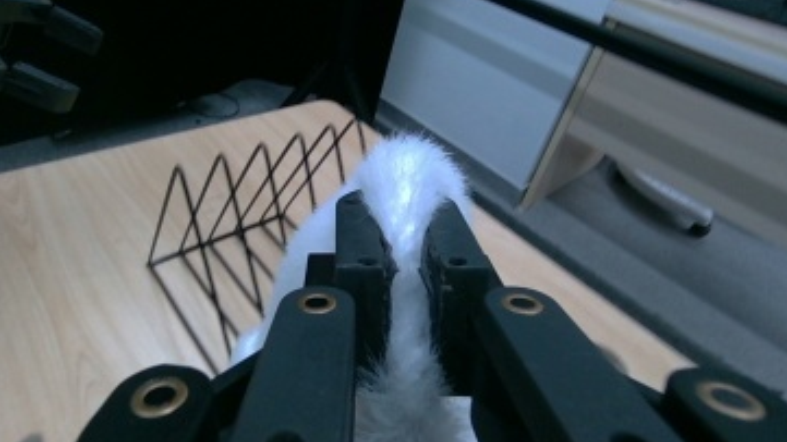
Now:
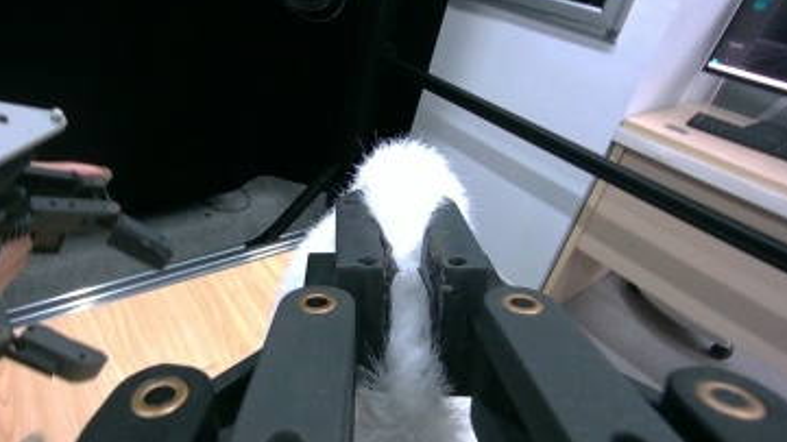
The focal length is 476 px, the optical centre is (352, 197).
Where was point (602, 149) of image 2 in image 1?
[597, 19]
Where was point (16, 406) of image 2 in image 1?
[35, 225]
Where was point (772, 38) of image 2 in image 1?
out of view
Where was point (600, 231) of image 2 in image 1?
[591, 113]
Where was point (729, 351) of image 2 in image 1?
[707, 229]
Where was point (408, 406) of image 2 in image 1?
moved
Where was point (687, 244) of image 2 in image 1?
[675, 118]
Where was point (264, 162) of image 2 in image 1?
[251, 65]
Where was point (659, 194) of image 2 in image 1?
[651, 53]
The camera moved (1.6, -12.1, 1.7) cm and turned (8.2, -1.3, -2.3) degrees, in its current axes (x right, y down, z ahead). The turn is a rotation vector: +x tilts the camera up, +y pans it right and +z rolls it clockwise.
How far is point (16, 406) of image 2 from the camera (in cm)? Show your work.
In image 1: (35, 225)
Lens distortion: small
With the camera's turn undone = (35, 225) rotated by (-8.2, 1.3, 2.3) degrees = (43, 281)
Disparity in y = 281 - 406 = -125 px
Pixels from centre = 281 - 197 = 84 px
Depth = (focal length · move down - pixels from centre · move ahead) / disparity = (476 · (-12.1) - 84 · 1.7) / (-125) = (-5759.6 - 142.8) / (-125) = -5902.4 / (-125) = 47.2 cm
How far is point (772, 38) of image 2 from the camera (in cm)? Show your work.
In image 1: out of view, so can't triangulate
Estimated depth ≈ 128.1 cm
